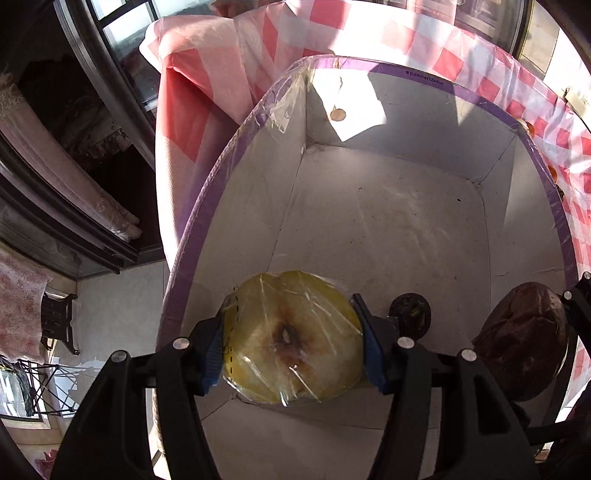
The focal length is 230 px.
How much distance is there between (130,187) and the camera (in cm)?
117.3

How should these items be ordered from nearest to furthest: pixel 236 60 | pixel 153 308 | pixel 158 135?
1. pixel 158 135
2. pixel 236 60
3. pixel 153 308

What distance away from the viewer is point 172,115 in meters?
0.085

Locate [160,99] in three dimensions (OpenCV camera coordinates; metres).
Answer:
(-0.063, -0.068, 0.078)

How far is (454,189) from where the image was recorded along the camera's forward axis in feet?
0.742

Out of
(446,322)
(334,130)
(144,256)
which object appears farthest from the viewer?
(144,256)

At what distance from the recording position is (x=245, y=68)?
148mm

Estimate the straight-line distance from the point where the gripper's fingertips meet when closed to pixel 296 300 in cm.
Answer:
3.7

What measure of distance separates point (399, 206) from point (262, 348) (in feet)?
0.673

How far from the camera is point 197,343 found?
0.253 feet

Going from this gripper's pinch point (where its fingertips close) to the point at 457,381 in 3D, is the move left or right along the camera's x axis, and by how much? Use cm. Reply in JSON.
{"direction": "right", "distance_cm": 5.6}

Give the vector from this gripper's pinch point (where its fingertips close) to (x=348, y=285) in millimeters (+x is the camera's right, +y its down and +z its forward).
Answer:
(49, 3, 68)

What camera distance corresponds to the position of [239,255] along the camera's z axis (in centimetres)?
15.0

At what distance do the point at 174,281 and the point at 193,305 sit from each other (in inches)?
0.77

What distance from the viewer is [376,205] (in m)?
0.227

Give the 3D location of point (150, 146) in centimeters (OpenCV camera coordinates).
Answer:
(-37.2, -25.2, 46.3)

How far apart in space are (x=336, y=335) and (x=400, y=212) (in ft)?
0.583

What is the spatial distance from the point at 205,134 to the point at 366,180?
0.182m

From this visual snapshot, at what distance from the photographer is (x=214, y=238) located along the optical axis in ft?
0.386

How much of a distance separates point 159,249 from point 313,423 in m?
1.122

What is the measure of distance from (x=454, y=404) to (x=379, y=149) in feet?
0.873

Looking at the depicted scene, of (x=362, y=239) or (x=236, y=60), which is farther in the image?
(x=362, y=239)

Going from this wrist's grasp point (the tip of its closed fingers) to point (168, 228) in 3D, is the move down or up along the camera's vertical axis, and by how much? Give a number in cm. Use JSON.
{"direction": "up", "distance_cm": 4.2}

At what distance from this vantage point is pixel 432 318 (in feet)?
0.581

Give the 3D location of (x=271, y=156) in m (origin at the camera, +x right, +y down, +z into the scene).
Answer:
(-0.018, -0.066, 0.165)

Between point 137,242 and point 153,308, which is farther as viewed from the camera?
point 137,242

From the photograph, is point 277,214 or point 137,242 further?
point 137,242
